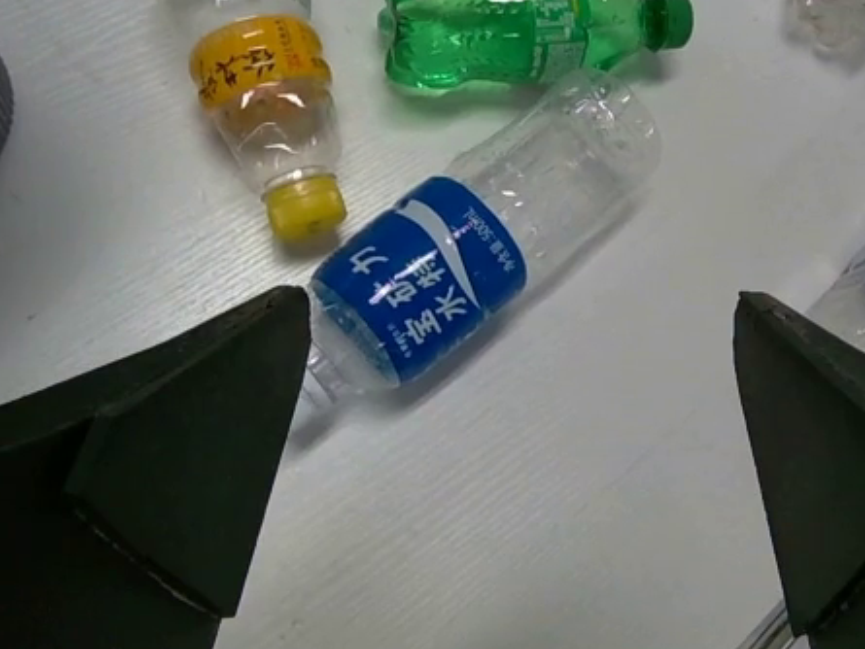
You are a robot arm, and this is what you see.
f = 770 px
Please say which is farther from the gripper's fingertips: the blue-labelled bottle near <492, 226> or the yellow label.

The yellow label

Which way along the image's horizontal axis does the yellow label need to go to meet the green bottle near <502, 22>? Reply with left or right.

Right

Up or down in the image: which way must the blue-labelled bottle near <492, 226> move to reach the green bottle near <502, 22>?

Up

